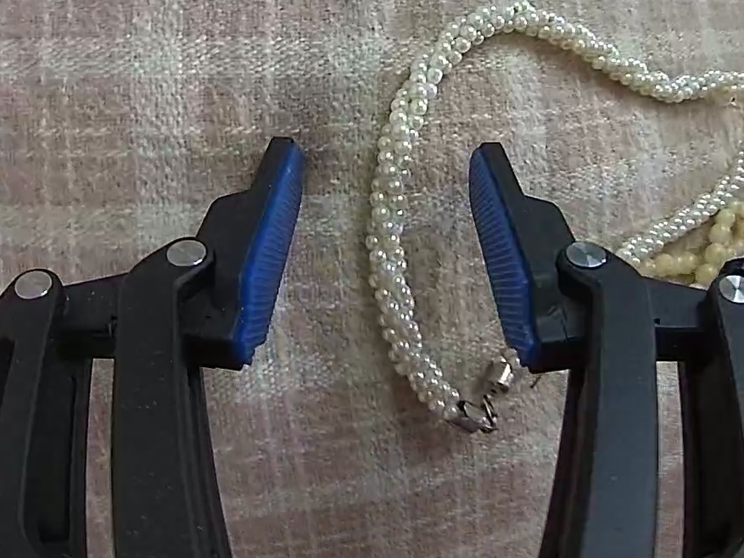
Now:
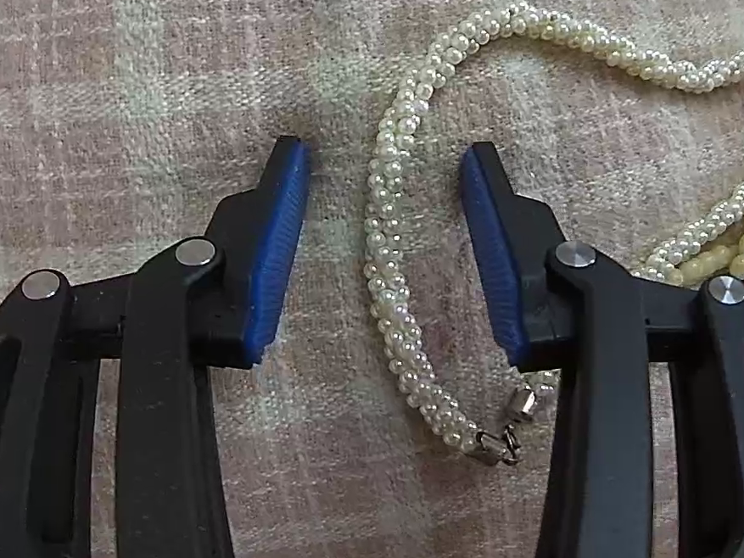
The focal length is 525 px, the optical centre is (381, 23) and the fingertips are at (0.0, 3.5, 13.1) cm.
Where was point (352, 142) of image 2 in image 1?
[363, 117]
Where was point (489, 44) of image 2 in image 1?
[492, 37]
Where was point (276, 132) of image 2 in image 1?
[285, 104]
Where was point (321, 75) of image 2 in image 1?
[338, 49]
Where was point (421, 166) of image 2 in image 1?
[424, 145]
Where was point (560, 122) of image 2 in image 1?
[548, 115]
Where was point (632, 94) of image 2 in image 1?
[611, 97]
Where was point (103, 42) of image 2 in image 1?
[122, 0]
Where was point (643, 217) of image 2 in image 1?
[613, 210]
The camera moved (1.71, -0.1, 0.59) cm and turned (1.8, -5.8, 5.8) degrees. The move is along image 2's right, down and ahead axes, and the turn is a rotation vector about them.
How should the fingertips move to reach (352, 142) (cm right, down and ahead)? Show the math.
Same point in image 1: (363, 117)
Lens distortion: small
Corrected for the turn = (363, 117) rotated by (-1.8, 5.8, -5.8) degrees = (427, 133)
Shift in x = 427 - 352 = 75 px
Pixels from centre = 427 - 381 = 46 px
Depth = (focal length * move right - pixels from centre * move ahead) / shift = (525 * 1.71 - 46 * 0.59) / 75 = (897.75 - 27.14) / 75 = 870.61 / 75 = 11.6 cm
Right of the camera = (x - centre x) * depth / focal length = (352 - 381) * 11.6 / 525 = -0.6 cm
Down from the camera = (y - centre y) * depth / focal length = (142 - 23) * 11.6 / 525 = 2.6 cm
Offset = (right, down, depth) - fingertips = (-0.6, 2.6, 11.6) - (0.0, 3.5, 13.1) = (-0.6, -0.9, -1.5) cm
Between the fingers? maybe
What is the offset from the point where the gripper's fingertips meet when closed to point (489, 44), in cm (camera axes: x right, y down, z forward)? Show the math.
Same point in image 1: (492, 37)
Lens distortion: small
Corrected for the turn = (492, 37) rotated by (-1.8, 5.8, -5.8) degrees = (551, 40)
Shift in x = 551 - 489 = 62 px
Pixels from centre = 551 - 381 = 170 px
Depth = (focal length * move right - pixels from centre * move ahead) / shift = (525 * 1.71 - 170 * 0.59) / 62 = (897.75 - 100.3) / 62 = 797.45 / 62 = 12.9 cm
Right of the camera = (x - centre x) * depth / focal length = (489 - 381) * 12.9 / 525 = 2.7 cm
Down from the camera = (y - centre y) * depth / focal length = (44 - 23) * 12.9 / 525 = 0.5 cm
Offset = (right, down, depth) - fingertips = (2.7, 0.5, 12.9) - (0.0, 3.5, 13.1) = (2.7, -3.0, -0.2) cm
Between the fingers? no
